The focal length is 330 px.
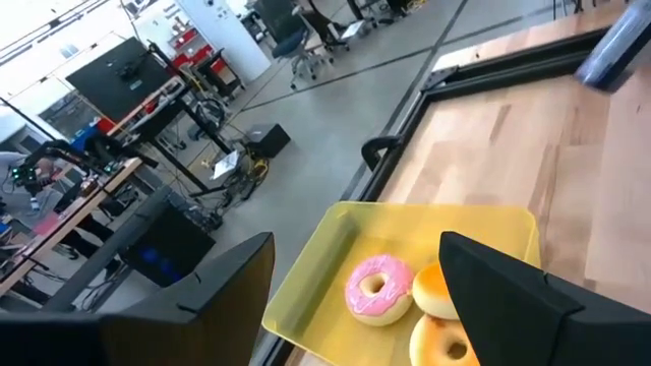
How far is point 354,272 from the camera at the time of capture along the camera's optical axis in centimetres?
39.6

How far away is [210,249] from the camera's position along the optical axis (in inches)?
109.98

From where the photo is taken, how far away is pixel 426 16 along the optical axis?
3774mm

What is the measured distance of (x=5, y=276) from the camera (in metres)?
1.987

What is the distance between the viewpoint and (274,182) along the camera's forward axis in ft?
9.880

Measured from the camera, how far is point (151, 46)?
2941mm

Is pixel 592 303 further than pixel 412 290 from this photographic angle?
No

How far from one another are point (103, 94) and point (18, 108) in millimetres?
2237

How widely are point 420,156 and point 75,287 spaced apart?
122.55 inches

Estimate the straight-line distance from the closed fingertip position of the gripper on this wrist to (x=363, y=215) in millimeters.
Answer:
335

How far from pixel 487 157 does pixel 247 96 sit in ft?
19.537

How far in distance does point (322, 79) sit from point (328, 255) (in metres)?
4.143

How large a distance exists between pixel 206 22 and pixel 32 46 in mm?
2556

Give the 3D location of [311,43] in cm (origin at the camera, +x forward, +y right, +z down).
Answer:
(499.3, -25.3, -217.7)

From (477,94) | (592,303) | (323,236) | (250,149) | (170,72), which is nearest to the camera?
(592,303)

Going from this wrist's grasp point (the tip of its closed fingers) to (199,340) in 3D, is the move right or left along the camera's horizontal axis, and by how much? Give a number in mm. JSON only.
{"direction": "left", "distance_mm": 33}

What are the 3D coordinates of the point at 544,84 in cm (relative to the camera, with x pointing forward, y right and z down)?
(48.4, 32.1, -15.0)

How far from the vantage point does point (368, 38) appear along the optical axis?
4425 mm

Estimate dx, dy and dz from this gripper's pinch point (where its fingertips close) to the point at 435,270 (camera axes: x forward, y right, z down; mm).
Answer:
(207, 93, 63)

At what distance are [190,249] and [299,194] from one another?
101.1 cm

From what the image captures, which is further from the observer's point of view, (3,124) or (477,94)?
(3,124)

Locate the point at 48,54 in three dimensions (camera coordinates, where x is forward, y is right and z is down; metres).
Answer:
(4.165, -3.581, -1.687)

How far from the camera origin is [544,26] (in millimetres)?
576

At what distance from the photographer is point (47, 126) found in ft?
12.465

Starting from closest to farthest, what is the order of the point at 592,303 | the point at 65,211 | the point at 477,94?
1. the point at 592,303
2. the point at 477,94
3. the point at 65,211

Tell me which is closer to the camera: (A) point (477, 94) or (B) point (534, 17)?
(A) point (477, 94)

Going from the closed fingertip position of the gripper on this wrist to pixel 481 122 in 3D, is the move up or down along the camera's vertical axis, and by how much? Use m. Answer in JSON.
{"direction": "up", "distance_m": 0.118}
